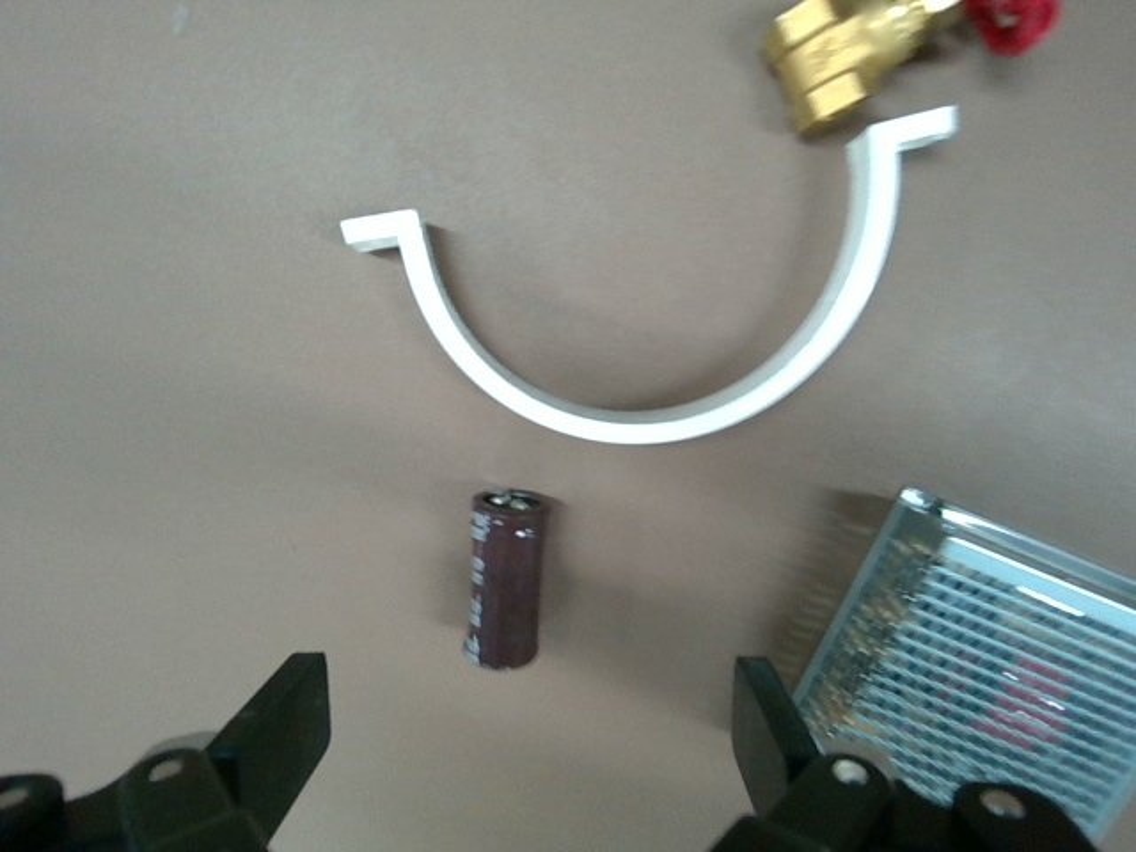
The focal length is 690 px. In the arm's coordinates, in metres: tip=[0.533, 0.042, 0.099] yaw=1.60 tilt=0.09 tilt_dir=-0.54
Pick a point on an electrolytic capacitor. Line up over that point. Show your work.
Electrolytic capacitor: at (504, 575)
Where the gripper would land: (560, 547)
Gap right in the image ≈ -0.019 m
Gap up in the image ≈ -0.001 m
Image right, in the arm's axes = (cos(yaw), sin(yaw)) = (cos(1.60), sin(1.60)) = (-0.029, 1.000)
Image up, in the arm's axes = (-sin(yaw), cos(yaw)) = (-1.000, -0.029)
Move = gap right * image right + gap up * image up = -0.019 * (-0.029, 1.000) + (-0.001) * (-1.000, -0.029) = (0.002, -0.019) m
Target = tip + move = (0.533, 0.042) + (0.002, -0.019) = (0.535, 0.023) m
Distance to move = sqrt(0.002^2 + (-0.019)^2) = 0.019 m
Lined up already (within 0.02 m)? 0.019 < 0.02, so yes
